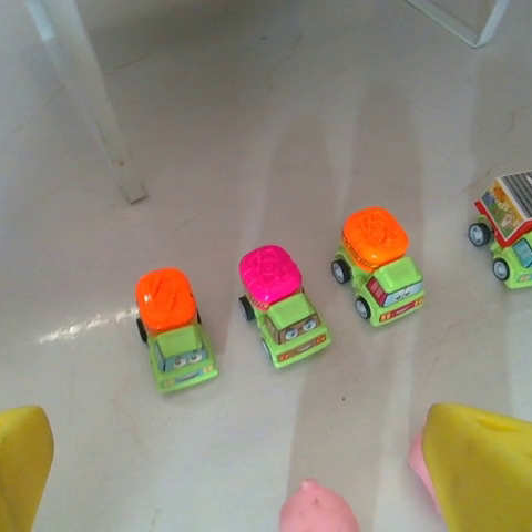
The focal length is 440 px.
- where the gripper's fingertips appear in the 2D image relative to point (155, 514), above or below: above
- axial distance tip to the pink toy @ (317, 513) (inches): 1.3
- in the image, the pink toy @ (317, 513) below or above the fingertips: below
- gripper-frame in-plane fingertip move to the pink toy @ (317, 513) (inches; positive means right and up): [1.2, -3.0]
